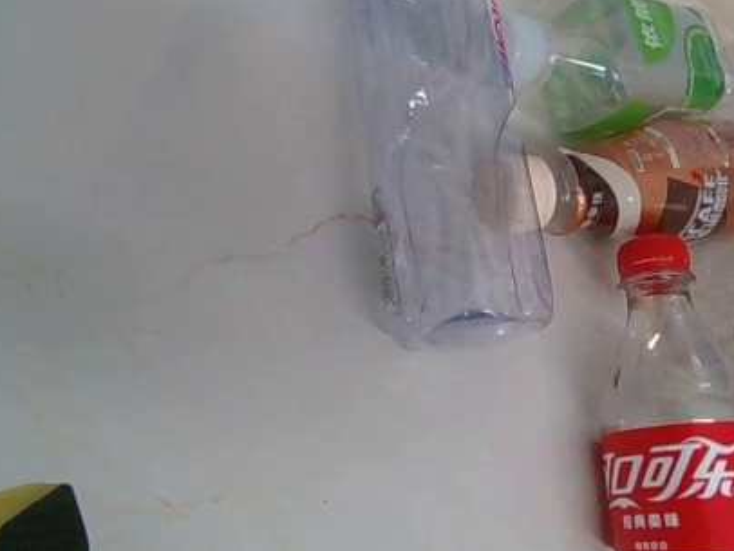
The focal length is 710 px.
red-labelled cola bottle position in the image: [689, 490]
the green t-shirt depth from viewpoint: Not visible.
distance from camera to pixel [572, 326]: 30.5 centimetres.
